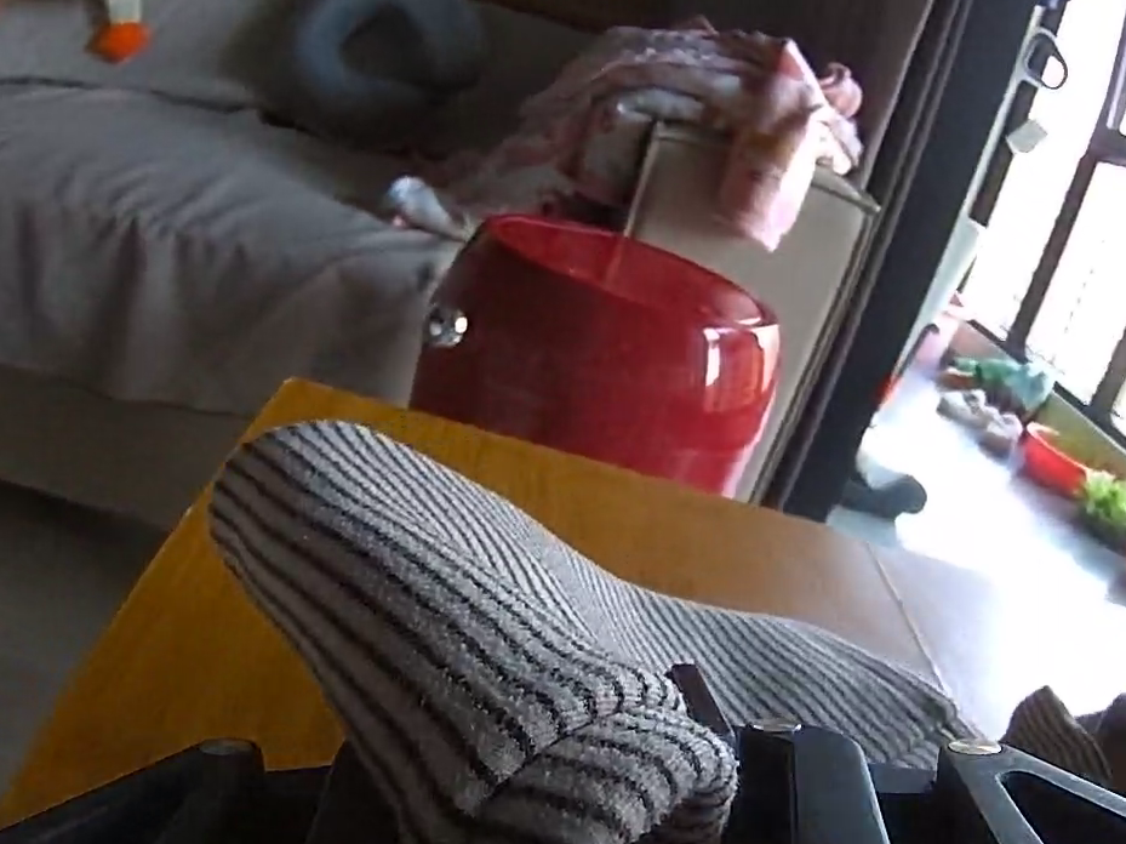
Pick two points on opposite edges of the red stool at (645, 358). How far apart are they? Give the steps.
Physical size: about 24.6 cm
Edges: (433, 298), (773, 394)
Size in the image = sqrt((773 - 433)^2 + (394 - 298)^2) = 353 px
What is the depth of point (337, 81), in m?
1.214
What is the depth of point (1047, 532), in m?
2.201
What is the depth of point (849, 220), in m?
0.863
